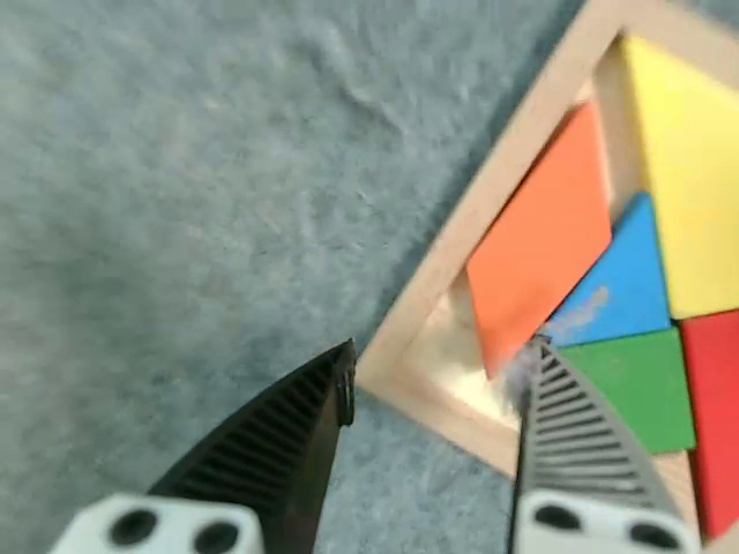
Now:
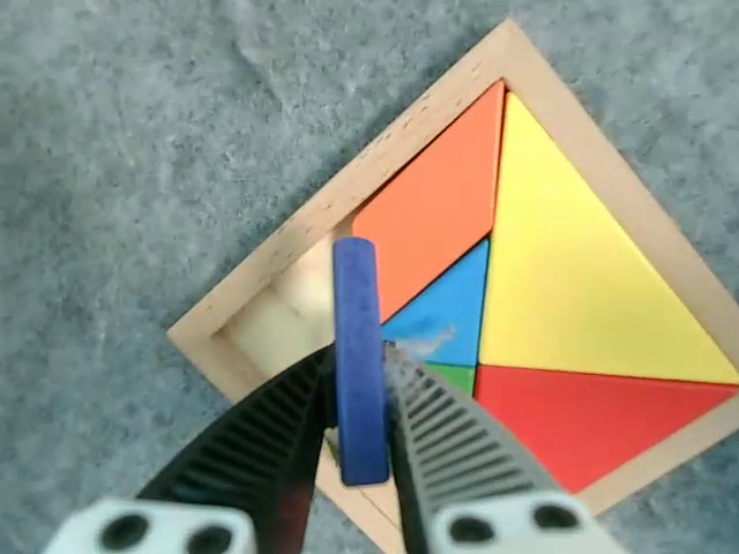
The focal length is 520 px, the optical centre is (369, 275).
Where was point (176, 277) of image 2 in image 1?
[341, 321]
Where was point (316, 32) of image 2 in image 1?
[415, 54]
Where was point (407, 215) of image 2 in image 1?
[557, 194]
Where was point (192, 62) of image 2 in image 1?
[306, 121]
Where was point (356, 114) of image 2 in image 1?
[475, 115]
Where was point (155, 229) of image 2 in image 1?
[312, 282]
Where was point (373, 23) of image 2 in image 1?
[468, 26]
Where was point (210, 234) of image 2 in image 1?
[363, 272]
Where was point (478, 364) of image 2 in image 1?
[675, 321]
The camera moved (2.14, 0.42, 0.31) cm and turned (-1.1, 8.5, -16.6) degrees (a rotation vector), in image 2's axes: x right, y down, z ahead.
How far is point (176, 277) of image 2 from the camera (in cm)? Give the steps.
Match in image 1: (341, 321)
Lens distortion: small
Corrected for the turn = (341, 321) rotated by (1.1, -8.5, 16.6) degrees = (253, 291)
Parallax in x = 253 − 176 = 77 px
Pixels from centre = 253 − 369 = -116 px
Depth = (focal length × move right − pixels from centre × move ahead) ÷ parallax = (520 × 2.14 − (-116) × 0.31) ÷ 77 = (1112.8 − (-35.96)) ÷ 77 = 1148.76 ÷ 77 = 14.9 cm
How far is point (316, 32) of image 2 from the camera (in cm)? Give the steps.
Match in image 1: (415, 54)
Lens distortion: small
Corrected for the turn = (415, 54) rotated by (1.1, -8.5, 16.6) degrees = (401, 56)
Parallax in x = 401 − 316 = 85 px
Pixels from centre = 401 − 369 = 32 px
Depth = (focal length × move right − pixels from centre × move ahead) ÷ parallax = (520 × 2.14 − 32 × 0.31) ÷ 85 = (1112.8 − 9.92) ÷ 85 = 1102.88 ÷ 85 = 13.0 cm
